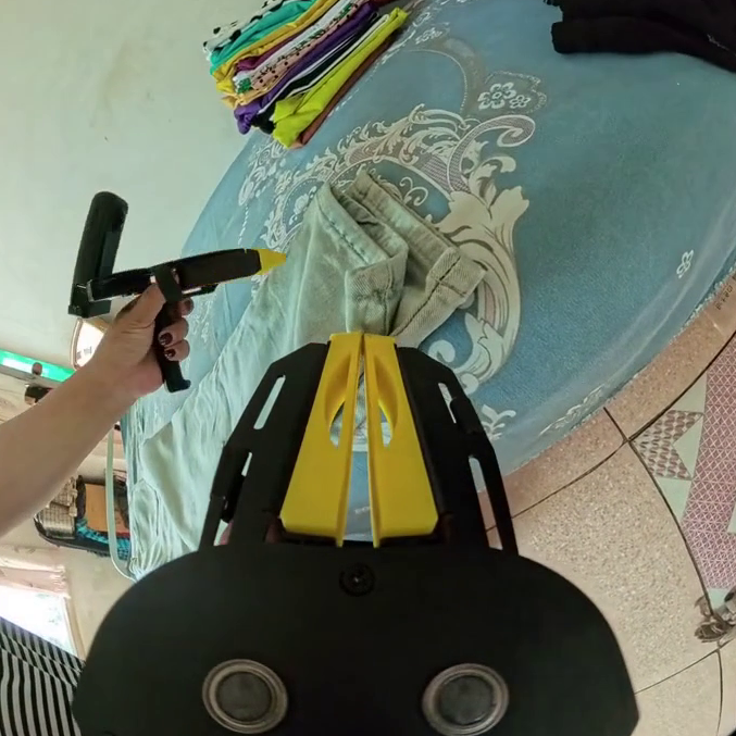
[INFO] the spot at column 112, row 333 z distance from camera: 0.208 meters
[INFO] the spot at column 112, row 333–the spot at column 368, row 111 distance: 0.435 meters
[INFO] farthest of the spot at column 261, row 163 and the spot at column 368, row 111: The spot at column 261, row 163
